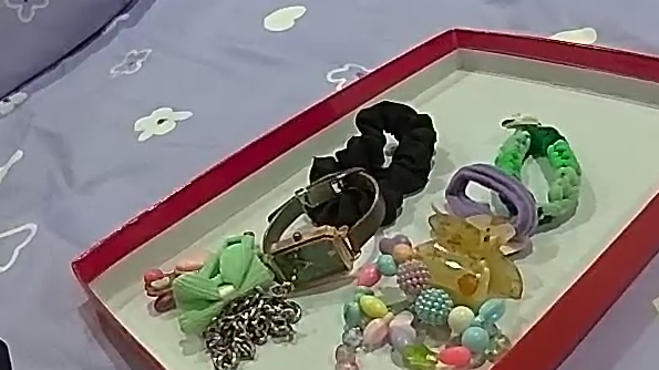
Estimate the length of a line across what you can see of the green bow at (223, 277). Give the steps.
Physical span ≈ 4.2 cm
Edges: (177, 311), (258, 252)
Span in pixels = √((258 − 177)² + (311 − 252)²) = 100 px
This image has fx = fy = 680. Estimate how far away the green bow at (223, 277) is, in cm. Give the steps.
Distance from the camera = focal length × physical span ÷ span in pixels = 680 × 4.2 ÷ 100 = 28.6 cm
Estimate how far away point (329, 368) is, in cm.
25.1
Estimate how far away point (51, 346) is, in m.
0.290
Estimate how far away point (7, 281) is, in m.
0.338
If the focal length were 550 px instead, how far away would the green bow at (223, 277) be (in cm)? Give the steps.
Distance from the camera = focal length × physical span ÷ span in pixels = 550 × 4.2 ÷ 100 = 23.1 cm
